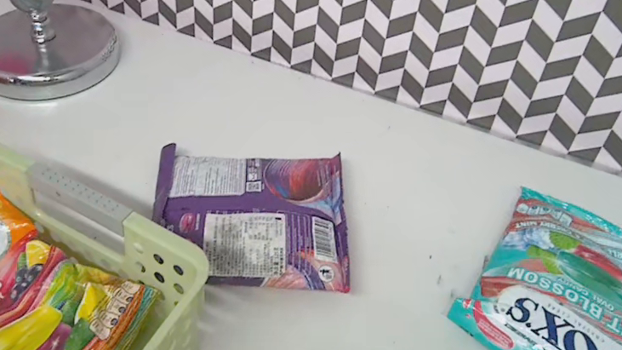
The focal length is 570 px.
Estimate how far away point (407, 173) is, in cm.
53.4
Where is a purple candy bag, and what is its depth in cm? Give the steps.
Location: (262, 211)
Endpoints: (154, 210), (347, 224)
Apparent size = √((347 - 154)² + (224 - 210)²) = 194 px
Actual size ≈ 15.0 cm
Depth = focal length · actual size / apparent size = 570 · 15.0 / 194 = 44.1 cm
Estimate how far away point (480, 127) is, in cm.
58.5
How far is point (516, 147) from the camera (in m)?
0.57
